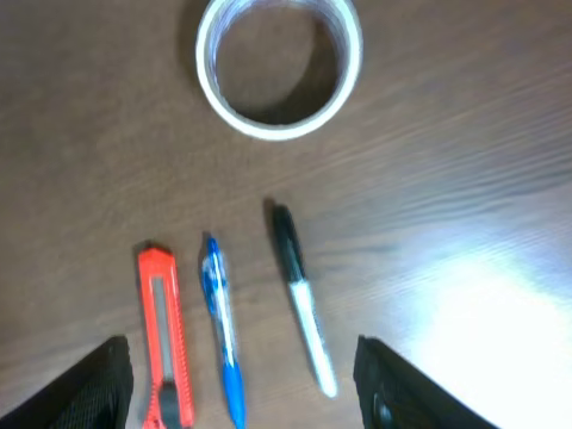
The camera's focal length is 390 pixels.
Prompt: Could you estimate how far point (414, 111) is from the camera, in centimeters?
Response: Somewhere near 25 centimeters.

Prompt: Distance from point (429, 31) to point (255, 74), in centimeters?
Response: Straight line: 11 centimeters.

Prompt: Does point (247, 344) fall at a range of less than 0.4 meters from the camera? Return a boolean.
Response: True

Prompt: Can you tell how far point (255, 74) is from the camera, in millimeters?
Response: Point (255, 74) sits about 239 millimeters away.

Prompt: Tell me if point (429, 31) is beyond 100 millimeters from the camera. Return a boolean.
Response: True

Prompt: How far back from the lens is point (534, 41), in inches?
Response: Close to 10 inches.

